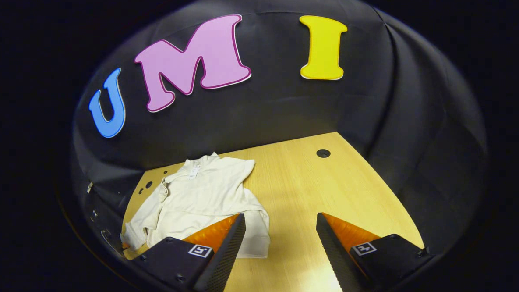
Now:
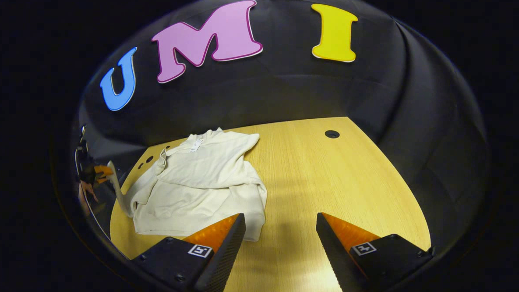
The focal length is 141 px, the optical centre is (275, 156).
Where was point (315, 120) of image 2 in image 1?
[306, 139]
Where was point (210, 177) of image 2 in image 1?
[215, 205]
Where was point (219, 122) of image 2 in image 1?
[213, 147]
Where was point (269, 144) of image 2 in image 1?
[264, 167]
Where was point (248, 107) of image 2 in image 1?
[241, 132]
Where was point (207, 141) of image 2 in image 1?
[205, 168]
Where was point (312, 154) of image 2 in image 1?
[305, 176]
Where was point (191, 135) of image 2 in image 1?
[187, 160]
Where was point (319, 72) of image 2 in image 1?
[308, 93]
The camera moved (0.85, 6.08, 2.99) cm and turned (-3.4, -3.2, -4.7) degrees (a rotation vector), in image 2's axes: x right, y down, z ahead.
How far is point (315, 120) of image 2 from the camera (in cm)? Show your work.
Same point in image 1: (306, 139)
Lens distortion: too large to triangulate
Estimated depth ≈ 55.2 cm
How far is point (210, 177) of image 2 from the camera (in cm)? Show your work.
Same point in image 1: (215, 205)
Lens distortion: too large to triangulate
Estimated depth ≈ 36.1 cm
